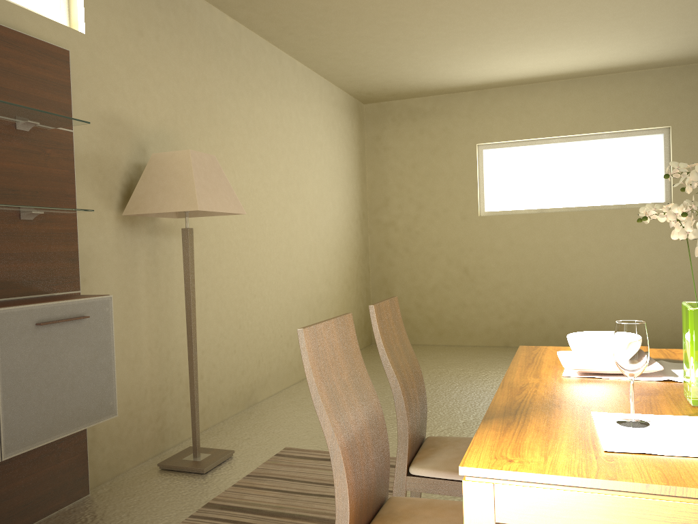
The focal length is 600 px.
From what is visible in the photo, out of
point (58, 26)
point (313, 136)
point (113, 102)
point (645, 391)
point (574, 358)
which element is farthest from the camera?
point (313, 136)

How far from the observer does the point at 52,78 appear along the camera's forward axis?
2.94 metres

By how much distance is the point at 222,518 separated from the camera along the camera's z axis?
2757mm

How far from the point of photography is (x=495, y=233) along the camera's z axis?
7.02 metres

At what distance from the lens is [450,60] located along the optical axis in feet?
19.2

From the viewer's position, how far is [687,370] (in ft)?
5.00

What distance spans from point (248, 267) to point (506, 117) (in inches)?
150

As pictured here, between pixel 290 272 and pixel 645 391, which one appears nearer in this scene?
pixel 645 391

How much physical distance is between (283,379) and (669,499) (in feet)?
14.5

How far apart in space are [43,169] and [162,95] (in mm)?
1136

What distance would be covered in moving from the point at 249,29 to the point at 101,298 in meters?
2.95

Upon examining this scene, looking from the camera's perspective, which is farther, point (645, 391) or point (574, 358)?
point (574, 358)

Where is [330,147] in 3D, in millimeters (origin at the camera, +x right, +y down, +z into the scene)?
(-199, -1214, 6426)

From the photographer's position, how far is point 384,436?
1.78 meters

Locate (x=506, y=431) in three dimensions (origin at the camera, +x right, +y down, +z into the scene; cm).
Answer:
(35, 38, 135)

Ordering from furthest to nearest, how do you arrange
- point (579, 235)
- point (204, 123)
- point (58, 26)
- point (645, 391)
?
point (579, 235) → point (204, 123) → point (58, 26) → point (645, 391)

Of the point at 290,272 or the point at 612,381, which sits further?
the point at 290,272

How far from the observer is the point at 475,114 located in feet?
23.2

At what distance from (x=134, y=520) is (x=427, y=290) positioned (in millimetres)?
5013

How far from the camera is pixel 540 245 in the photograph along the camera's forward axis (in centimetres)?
686

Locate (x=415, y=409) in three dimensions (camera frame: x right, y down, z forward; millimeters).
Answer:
(237, 527, 2160)

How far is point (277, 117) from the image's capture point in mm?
5275

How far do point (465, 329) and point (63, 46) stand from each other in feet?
17.5
